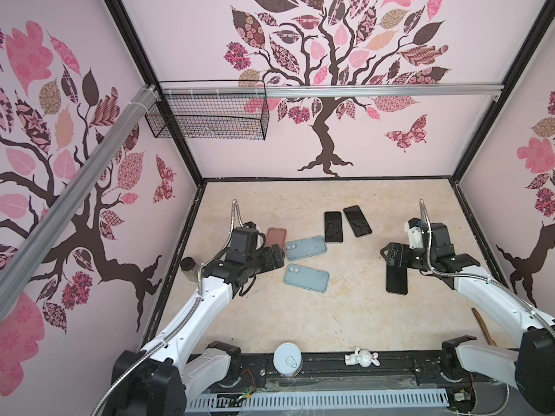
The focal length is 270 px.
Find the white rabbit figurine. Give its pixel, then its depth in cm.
(363, 357), 74.6 cm
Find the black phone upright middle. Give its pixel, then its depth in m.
(332, 220), 1.092 m
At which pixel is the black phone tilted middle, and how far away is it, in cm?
(356, 218), 108.3 cm
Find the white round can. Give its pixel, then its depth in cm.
(287, 360), 72.1 cm
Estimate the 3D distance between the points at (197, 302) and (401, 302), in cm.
64.5
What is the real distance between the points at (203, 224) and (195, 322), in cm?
66.5
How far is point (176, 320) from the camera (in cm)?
46.8
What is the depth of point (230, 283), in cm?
55.7
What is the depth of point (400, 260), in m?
0.77
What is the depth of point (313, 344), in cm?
80.3
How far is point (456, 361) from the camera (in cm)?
65.6
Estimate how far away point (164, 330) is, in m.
0.45
